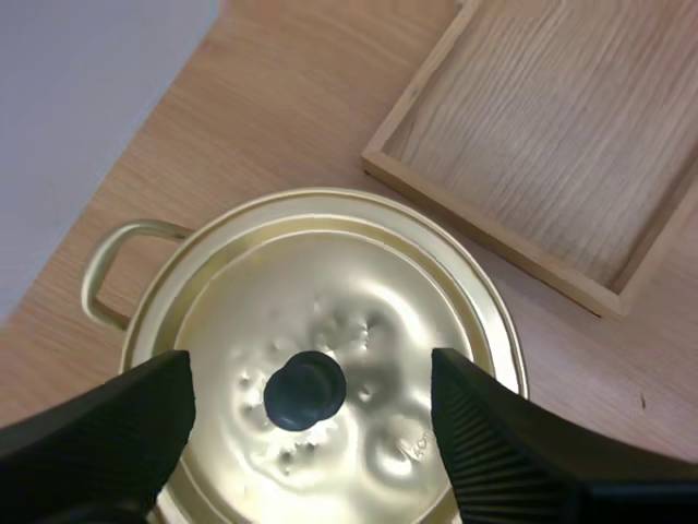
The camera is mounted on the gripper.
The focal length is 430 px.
Is the surface at x=127, y=219 or is the surface at x=184, y=326 the farther one from the camera?
A) the surface at x=127, y=219
B) the surface at x=184, y=326
-> A)
What is the true 3D distance from the surface at x=184, y=326 to the surface at x=493, y=201?
A) 7 in
B) 14 in
-> A)
Give the depth of the surface at x=175, y=306 relative to the camera.
A) 44 in
B) 13 in
C) 24 in
D) 7 in
-> D)
What's the as-the-crow-flies distance from the surface at x=175, y=306 to the surface at x=129, y=61?
A) 8 in
B) 16 in
-> A)
Calculate the distance from the surface at x=55, y=19 to the surface at x=127, y=219.
A) 12 in
B) 6 in
C) 23 in
-> B)
is the camera less than 8.2 in away from the surface at x=129, y=61
A) No
B) Yes
-> A)
What's the range from the camera to the surface at x=672, y=298?
A) 9 in
B) 14 in
C) 6 in
-> A)
